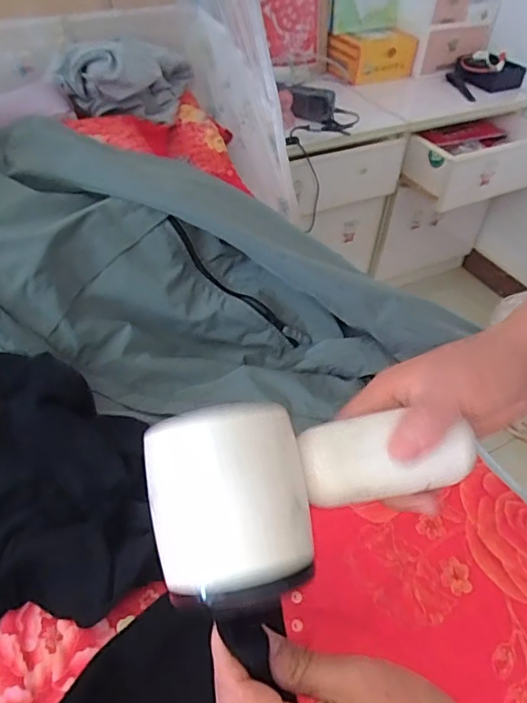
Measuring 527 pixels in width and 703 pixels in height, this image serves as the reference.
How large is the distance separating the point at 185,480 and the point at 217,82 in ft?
2.936

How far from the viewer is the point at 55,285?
539 mm

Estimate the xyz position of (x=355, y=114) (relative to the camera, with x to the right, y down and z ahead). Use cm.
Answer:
(19.6, -50.4, 111.9)

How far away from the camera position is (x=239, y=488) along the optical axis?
0.211m

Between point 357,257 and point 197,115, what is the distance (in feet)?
1.977

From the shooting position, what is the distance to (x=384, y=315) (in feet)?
1.923

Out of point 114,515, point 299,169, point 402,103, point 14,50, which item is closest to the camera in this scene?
point 114,515

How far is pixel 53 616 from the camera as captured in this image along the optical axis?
428 mm

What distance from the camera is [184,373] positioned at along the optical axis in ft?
1.927

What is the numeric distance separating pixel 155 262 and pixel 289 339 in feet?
0.579

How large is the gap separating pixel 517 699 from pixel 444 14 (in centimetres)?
152.2

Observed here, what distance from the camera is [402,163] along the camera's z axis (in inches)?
49.61

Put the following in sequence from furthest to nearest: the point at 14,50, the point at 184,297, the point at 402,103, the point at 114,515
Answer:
the point at 402,103 → the point at 14,50 → the point at 184,297 → the point at 114,515

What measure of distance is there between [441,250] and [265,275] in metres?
1.076

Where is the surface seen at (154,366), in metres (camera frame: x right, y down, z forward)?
(-0.120, 0.017, 0.581)

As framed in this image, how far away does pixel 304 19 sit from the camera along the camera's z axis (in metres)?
1.385

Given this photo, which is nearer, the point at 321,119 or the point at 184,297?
the point at 184,297

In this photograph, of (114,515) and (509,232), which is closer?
(114,515)

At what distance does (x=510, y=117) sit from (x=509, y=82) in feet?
0.298

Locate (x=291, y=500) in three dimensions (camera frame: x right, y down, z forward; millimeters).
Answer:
(12, 62, 219)

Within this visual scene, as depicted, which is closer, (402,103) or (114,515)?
(114,515)

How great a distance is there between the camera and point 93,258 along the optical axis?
55.5 centimetres

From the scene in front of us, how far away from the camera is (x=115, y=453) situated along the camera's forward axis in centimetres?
45.0
